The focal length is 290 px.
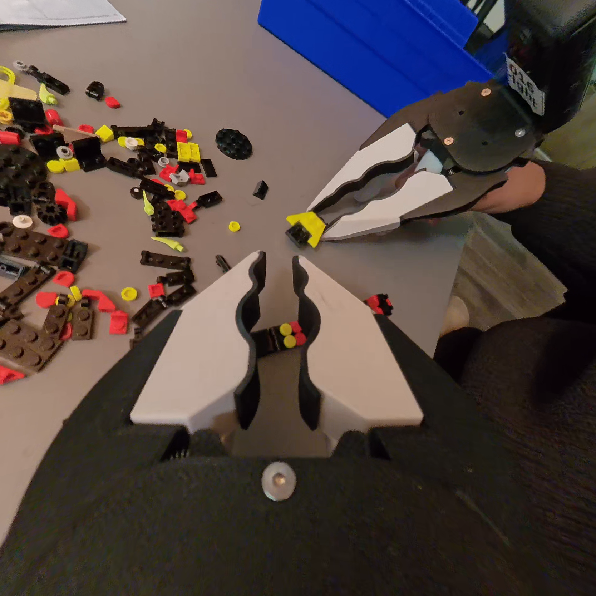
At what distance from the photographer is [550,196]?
0.917 ft

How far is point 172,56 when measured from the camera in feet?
0.81

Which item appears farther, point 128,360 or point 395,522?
point 128,360

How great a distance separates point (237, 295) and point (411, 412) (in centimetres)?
6.4

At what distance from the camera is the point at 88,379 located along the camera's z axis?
138mm

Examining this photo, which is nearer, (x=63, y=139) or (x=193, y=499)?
(x=193, y=499)

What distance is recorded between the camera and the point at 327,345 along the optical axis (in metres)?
0.08

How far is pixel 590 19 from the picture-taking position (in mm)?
123

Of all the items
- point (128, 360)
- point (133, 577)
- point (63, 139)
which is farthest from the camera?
point (63, 139)

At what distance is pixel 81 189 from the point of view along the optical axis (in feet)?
0.55

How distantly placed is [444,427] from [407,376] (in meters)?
0.01

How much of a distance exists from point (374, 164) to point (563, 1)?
0.12 meters

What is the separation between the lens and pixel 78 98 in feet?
0.62

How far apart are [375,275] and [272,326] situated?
116mm

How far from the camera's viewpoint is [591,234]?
0.28 m

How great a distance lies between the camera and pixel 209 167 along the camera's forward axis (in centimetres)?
21.7

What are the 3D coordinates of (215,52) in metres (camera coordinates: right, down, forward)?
(-0.085, -0.252, 0.279)

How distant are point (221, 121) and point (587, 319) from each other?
42.7 cm

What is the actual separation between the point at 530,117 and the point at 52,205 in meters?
0.30

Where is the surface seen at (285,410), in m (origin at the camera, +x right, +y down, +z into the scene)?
(-0.009, 0.068, 0.179)

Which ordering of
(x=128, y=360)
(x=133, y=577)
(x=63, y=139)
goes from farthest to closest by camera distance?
(x=63, y=139)
(x=128, y=360)
(x=133, y=577)

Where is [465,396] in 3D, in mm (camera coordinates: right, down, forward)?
(40, 23, 72)
